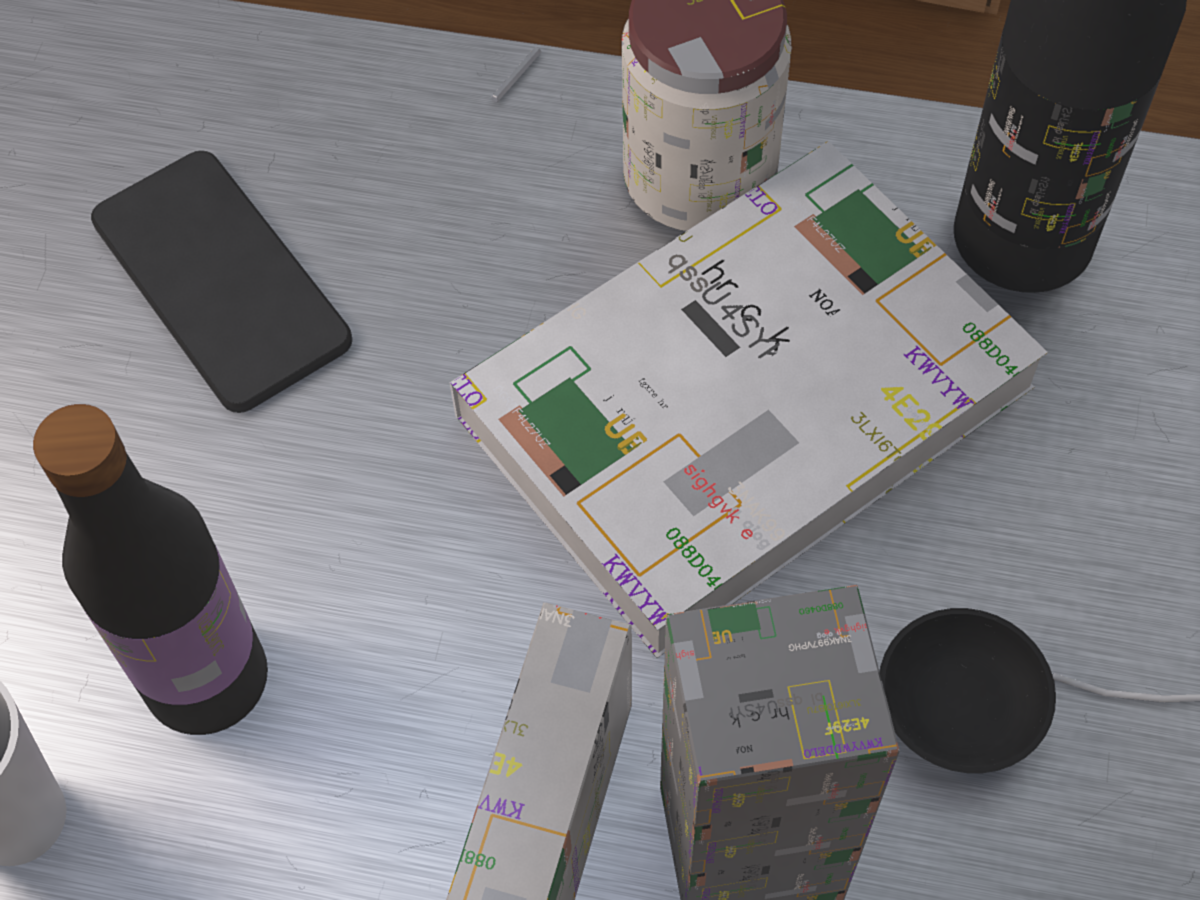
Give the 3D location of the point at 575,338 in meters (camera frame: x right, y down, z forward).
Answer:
(-0.012, -0.056, 0.917)

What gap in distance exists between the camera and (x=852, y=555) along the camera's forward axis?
2.935 ft

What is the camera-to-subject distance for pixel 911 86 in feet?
6.422

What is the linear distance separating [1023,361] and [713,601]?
0.651 ft

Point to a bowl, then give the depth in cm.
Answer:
[968, 690], 85.6 cm

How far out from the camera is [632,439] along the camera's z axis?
889mm

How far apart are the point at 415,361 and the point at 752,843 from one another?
0.351 m

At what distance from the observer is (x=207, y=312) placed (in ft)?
3.150

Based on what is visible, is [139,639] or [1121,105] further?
[1121,105]

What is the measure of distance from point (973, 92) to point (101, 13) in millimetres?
1126

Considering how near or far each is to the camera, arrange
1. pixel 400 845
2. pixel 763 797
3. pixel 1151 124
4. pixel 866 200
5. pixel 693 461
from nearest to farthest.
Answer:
pixel 763 797 < pixel 400 845 < pixel 693 461 < pixel 866 200 < pixel 1151 124

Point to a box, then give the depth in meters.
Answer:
(772, 746), 0.639 meters

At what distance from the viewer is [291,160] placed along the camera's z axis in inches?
40.08

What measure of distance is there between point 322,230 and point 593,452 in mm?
220

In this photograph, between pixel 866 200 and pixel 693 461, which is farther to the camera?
pixel 866 200

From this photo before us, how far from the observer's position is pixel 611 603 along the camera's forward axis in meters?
0.884

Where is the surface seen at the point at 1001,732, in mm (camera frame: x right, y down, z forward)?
(186, 131, 845)

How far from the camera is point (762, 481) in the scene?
87.6 cm

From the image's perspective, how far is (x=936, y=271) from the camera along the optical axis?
3.060 feet
